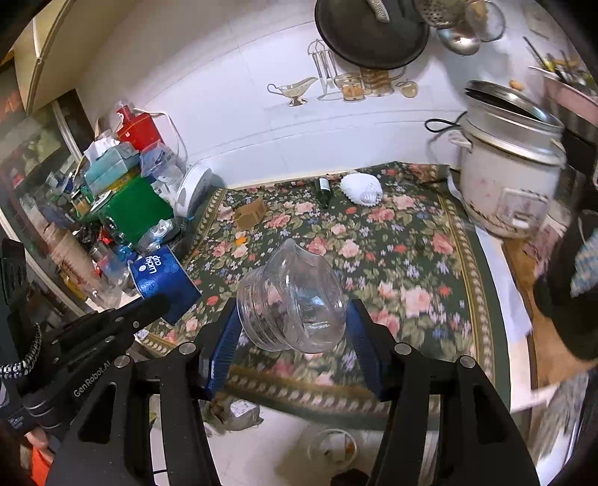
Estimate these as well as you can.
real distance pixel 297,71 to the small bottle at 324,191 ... 318 mm
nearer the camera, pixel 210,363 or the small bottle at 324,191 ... pixel 210,363
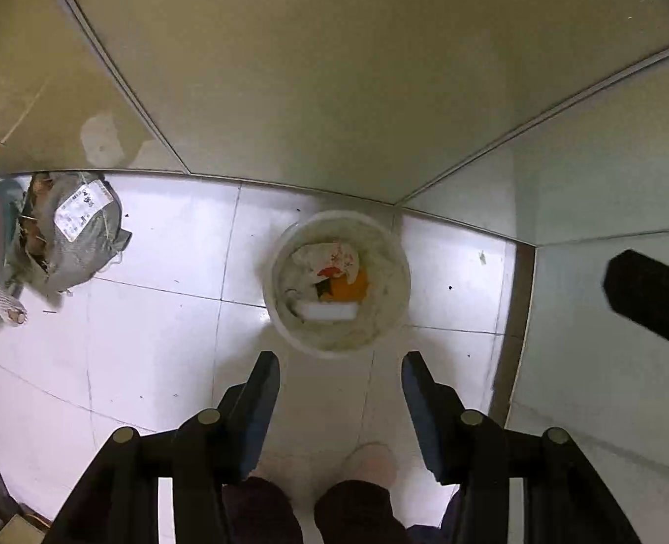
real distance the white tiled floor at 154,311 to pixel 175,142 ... 311 mm
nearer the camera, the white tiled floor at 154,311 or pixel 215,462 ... pixel 215,462
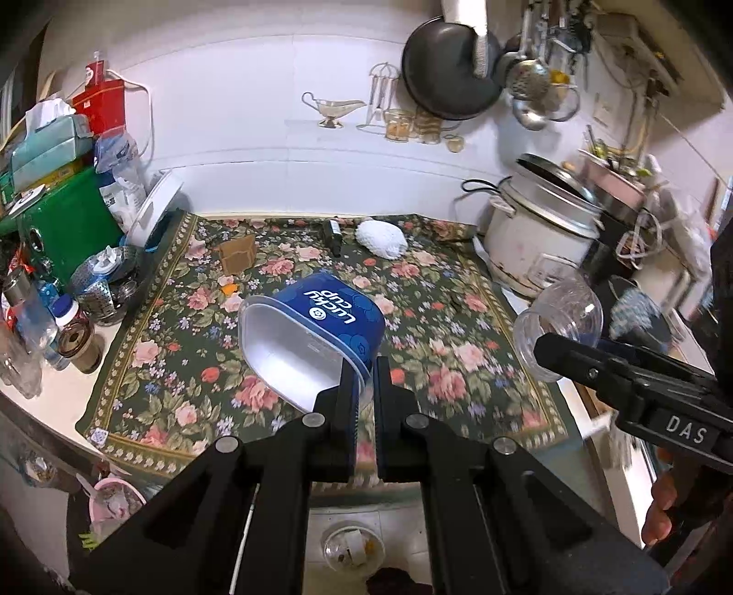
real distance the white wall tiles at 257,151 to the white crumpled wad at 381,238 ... 329 mm
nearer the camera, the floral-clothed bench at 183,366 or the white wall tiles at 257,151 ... the floral-clothed bench
